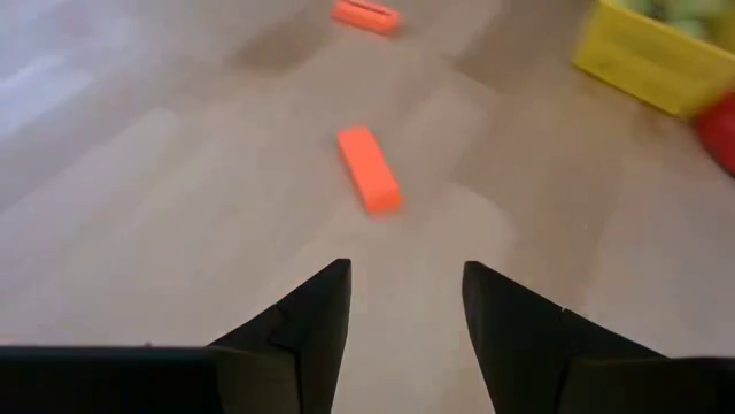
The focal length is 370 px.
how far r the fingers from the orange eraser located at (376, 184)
11.1 cm
